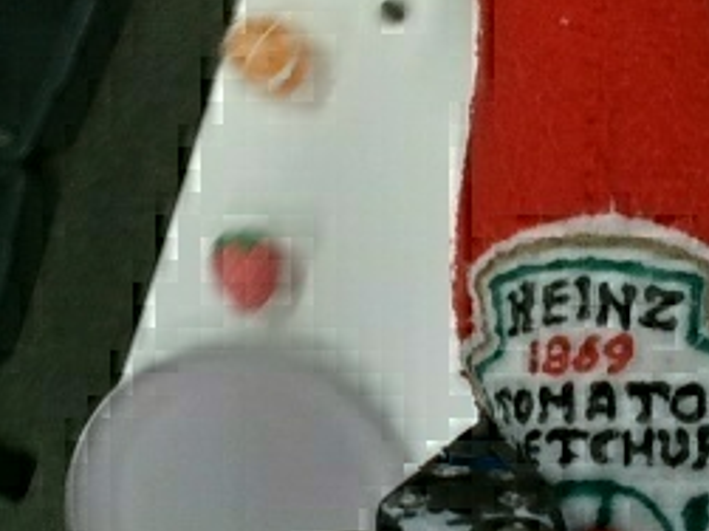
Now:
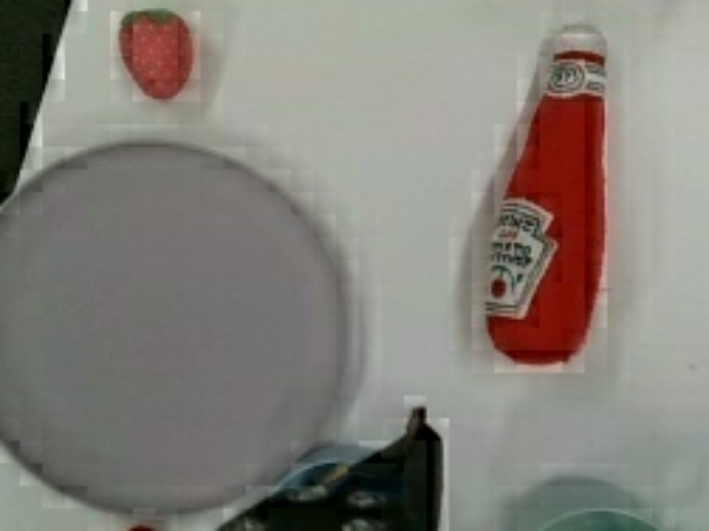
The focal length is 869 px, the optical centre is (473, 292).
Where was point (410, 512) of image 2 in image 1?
on the gripper
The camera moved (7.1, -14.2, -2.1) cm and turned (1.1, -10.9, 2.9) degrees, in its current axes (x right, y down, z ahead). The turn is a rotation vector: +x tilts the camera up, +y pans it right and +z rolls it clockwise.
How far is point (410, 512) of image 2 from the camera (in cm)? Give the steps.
Same point in image 1: it moves with the camera, so can't triangulate
Depth ≈ 11.9 cm
